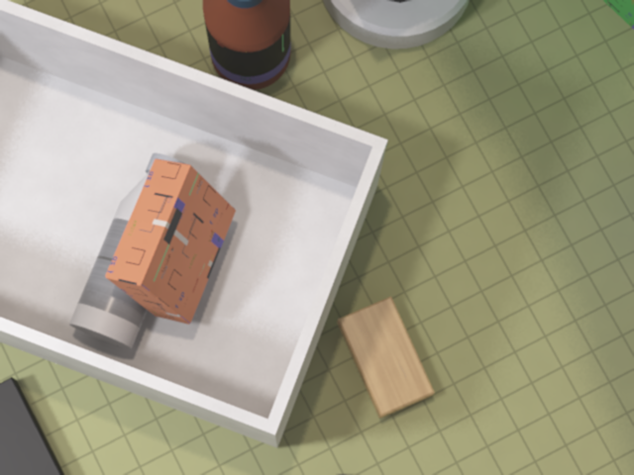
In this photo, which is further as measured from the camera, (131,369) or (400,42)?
(400,42)

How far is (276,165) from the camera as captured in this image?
1055mm

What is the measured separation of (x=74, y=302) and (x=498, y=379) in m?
0.302

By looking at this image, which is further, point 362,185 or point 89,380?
point 89,380

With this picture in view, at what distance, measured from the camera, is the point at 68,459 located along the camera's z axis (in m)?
1.013

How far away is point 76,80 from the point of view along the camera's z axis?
1.056 metres

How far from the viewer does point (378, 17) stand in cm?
104.5

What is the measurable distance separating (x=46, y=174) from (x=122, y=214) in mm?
81

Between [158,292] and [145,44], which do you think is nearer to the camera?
[158,292]

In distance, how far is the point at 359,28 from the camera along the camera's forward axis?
105.2cm

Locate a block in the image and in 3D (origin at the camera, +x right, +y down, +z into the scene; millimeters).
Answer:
(385,357), at (47, 83, 1010)

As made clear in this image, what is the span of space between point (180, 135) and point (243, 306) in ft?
0.436

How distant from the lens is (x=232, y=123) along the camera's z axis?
101.0 centimetres

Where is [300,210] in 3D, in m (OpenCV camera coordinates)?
(-0.012, -0.019, 1.048)

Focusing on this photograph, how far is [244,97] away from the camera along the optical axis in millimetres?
943

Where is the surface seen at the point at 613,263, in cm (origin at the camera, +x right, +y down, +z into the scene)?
(21.1, 1.9, 104.7)

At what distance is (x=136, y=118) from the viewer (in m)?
1.061

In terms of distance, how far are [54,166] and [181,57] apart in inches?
4.79
